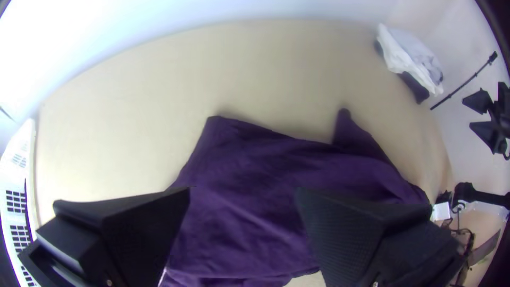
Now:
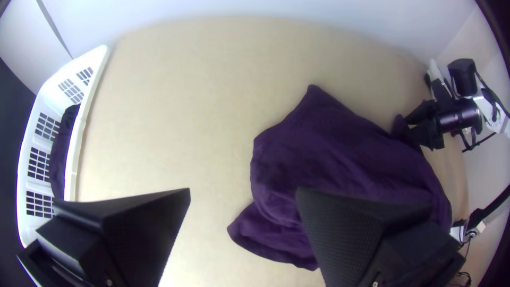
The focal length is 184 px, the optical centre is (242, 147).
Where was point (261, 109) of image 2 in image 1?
[158, 165]
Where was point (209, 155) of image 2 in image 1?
hidden
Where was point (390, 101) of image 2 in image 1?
[328, 96]
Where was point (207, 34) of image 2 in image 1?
[105, 83]
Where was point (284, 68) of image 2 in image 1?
[181, 102]
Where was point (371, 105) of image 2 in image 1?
[300, 112]
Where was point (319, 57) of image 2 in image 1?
[225, 71]
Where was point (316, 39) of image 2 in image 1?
[225, 45]
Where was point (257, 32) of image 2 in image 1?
[154, 61]
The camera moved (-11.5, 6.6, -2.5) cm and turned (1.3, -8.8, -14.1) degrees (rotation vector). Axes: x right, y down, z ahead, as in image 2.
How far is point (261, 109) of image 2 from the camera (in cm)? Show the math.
In image 1: (158, 165)
Lens distortion: too large to triangulate
Estimated depth ≈ 28.5 cm
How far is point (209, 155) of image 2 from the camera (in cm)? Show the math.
In image 1: hidden, so can't triangulate
Estimated depth ≈ 25.6 cm
